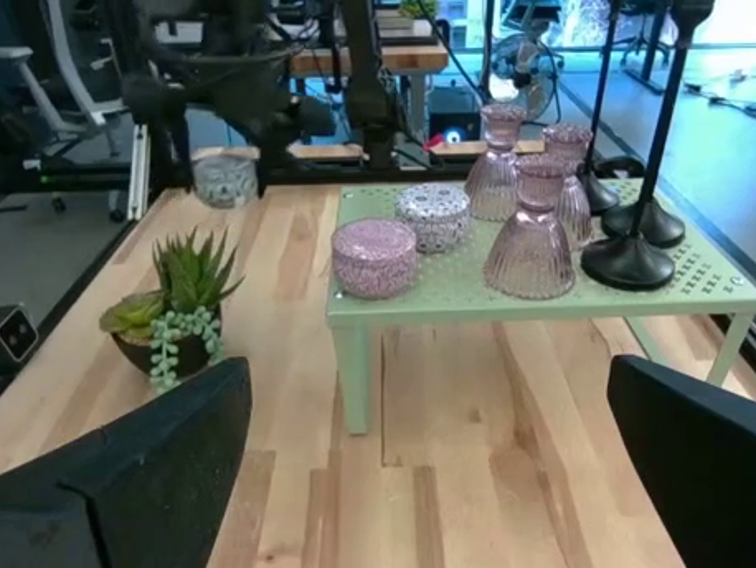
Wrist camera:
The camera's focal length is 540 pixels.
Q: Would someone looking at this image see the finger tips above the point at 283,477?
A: Yes.
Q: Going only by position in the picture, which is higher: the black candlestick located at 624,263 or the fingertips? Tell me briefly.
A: The black candlestick located at 624,263 is higher in the picture.
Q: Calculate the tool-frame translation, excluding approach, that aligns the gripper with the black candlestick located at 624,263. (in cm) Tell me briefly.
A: Move the gripper 16.3cm to the right and 6.1cm down.
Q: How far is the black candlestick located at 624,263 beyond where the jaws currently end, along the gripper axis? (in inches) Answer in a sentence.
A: Along where the gripper points, the separation between its tips and the black candlestick located at 624,263 is 11.3in.
